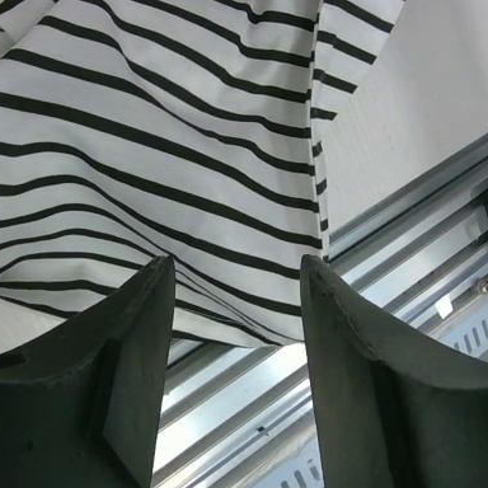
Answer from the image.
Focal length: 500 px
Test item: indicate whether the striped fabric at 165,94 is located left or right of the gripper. left
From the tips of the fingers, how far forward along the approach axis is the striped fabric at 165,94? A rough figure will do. 11 centimetres
